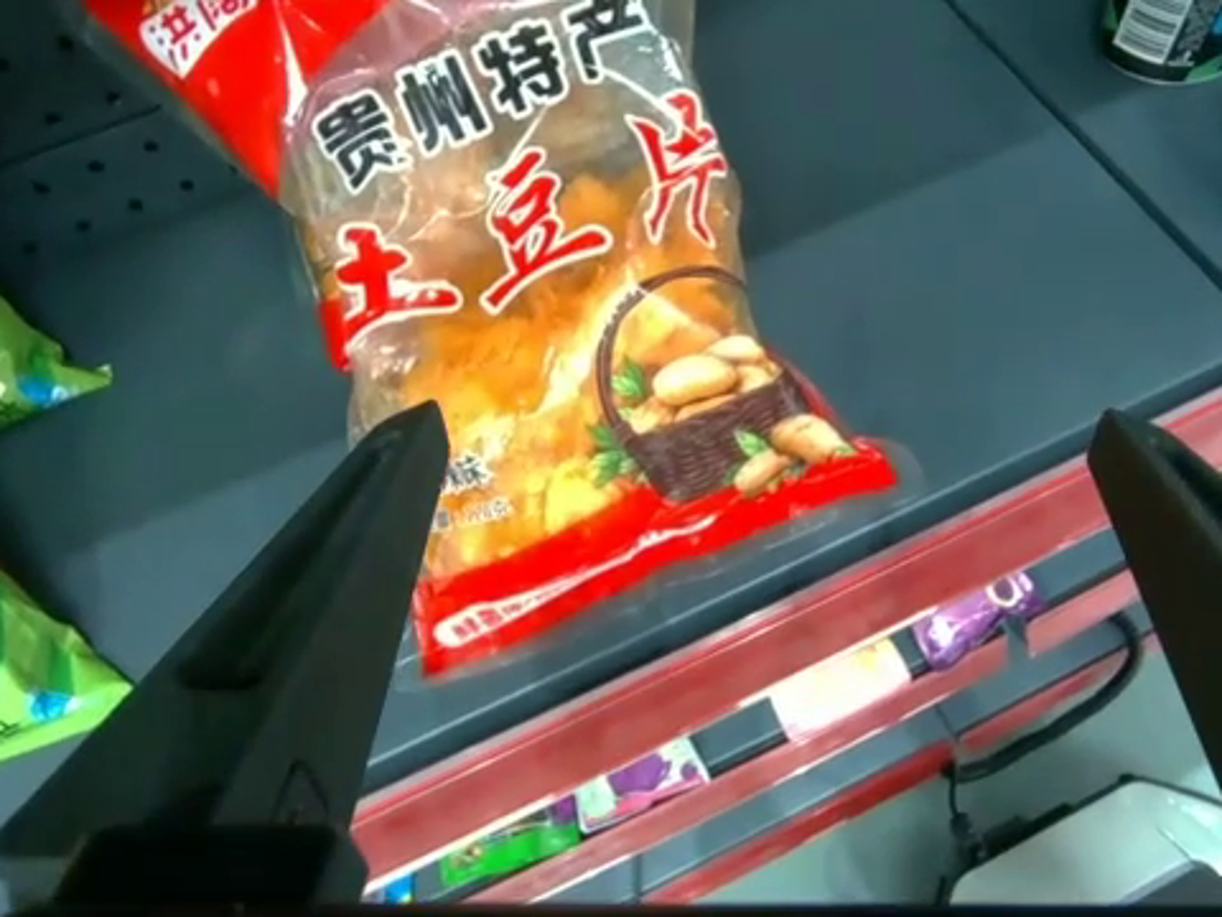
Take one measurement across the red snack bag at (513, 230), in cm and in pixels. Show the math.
Actual size ≈ 14.7 cm
Endpoints: (323, 327), (713, 128)
Size in pixels = sqrt((713 - 323)^2 + (327 - 128)^2) = 438 px
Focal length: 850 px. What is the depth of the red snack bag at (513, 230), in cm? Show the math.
Depth = focal length * actual size / size in pixels = 850 * 14.7 / 438 = 28.5 cm
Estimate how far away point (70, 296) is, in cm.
39.5
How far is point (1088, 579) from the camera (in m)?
0.713
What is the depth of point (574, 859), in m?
0.658
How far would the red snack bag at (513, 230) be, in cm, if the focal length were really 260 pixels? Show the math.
Depth = focal length * actual size / size in pixels = 260 * 14.7 / 438 = 8.7 cm
